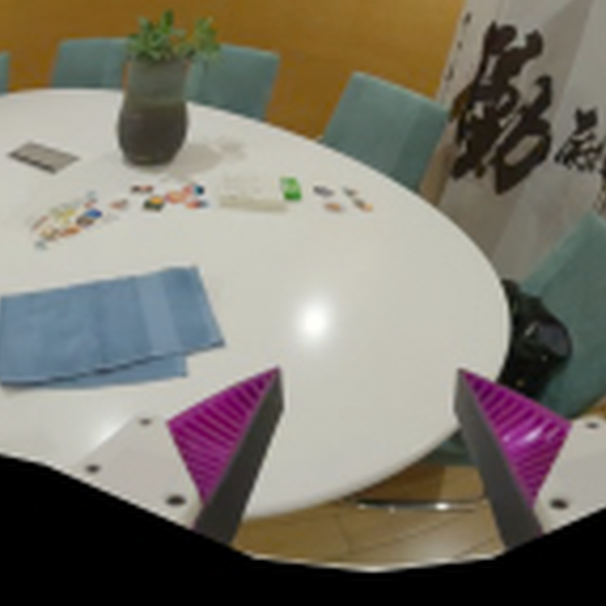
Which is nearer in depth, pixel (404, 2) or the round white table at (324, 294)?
round white table at (324, 294)

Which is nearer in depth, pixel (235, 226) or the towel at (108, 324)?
towel at (108, 324)

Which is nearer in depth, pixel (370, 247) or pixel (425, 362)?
pixel (425, 362)

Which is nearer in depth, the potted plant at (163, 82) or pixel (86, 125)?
potted plant at (163, 82)

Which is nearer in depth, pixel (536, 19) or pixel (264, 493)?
pixel (264, 493)

